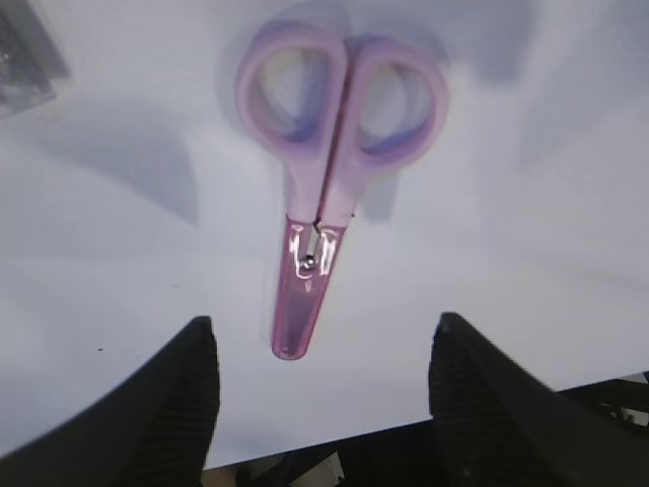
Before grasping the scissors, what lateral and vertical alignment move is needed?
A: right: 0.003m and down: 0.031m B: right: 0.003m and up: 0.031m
B
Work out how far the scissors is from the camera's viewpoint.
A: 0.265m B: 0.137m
B
